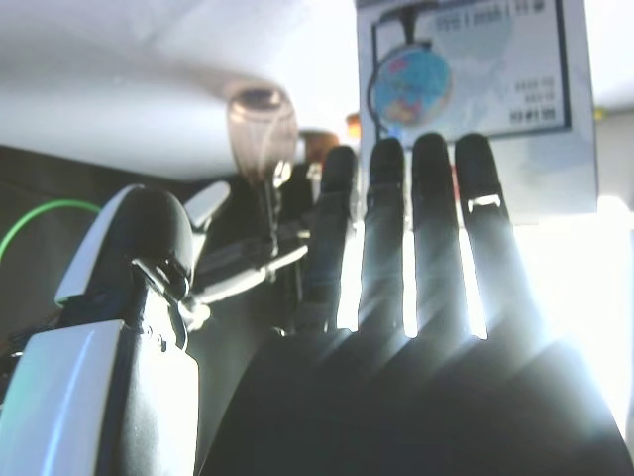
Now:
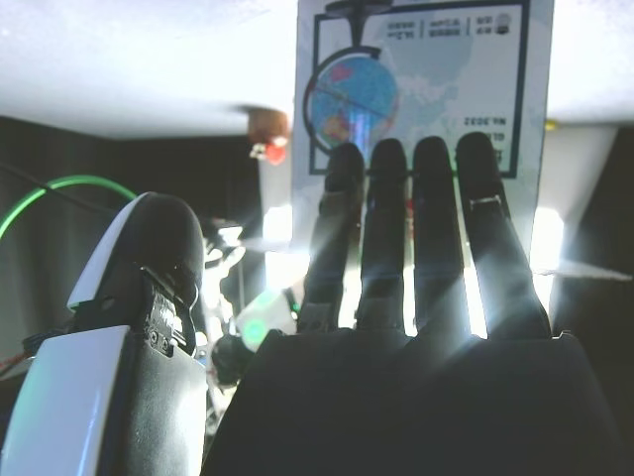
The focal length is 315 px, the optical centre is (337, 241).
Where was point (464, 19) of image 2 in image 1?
[503, 3]
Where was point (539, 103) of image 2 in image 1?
[583, 64]
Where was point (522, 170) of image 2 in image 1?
[577, 123]
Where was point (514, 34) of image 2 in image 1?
[550, 8]
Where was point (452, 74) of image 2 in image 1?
[498, 51]
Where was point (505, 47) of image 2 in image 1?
[543, 22]
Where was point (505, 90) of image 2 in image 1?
[549, 56]
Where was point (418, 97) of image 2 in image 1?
[469, 75]
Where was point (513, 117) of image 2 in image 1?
[561, 80]
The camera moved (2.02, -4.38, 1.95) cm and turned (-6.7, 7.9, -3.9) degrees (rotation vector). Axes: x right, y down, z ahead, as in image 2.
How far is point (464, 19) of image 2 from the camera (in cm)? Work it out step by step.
In image 1: (503, 3)
Lens distortion: too large to triangulate
Depth: about 16.6 cm
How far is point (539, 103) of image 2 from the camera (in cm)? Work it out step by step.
In image 1: (583, 64)
Lens distortion: too large to triangulate
Depth: about 16.5 cm
